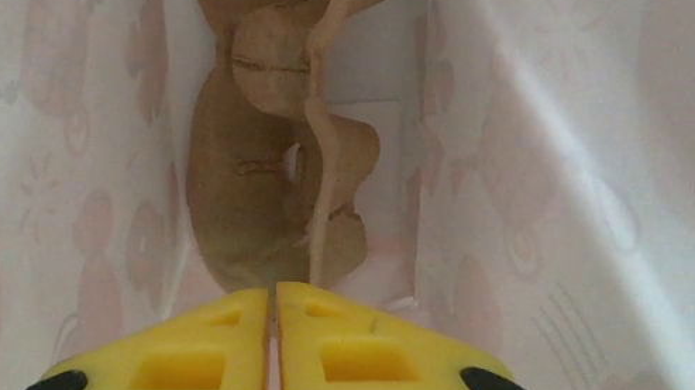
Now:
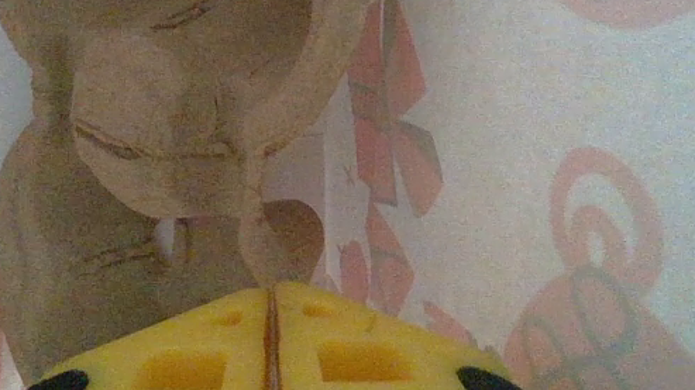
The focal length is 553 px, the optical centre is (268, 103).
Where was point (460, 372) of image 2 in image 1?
on the gripper
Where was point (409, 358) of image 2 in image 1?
on the gripper
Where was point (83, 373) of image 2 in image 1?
on the gripper
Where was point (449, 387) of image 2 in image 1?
on the gripper
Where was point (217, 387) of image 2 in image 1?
on the gripper
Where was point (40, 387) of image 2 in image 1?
on the gripper
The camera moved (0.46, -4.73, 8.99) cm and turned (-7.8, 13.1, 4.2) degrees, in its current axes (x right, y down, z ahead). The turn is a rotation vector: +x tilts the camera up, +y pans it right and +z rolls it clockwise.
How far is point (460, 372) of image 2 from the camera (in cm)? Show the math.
Match in image 1: it moves with the camera, so can't triangulate
Depth by eye ≈ 6.2 cm
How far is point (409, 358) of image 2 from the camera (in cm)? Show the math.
Match in image 1: it moves with the camera, so can't triangulate
Depth by eye ≈ 6.7 cm
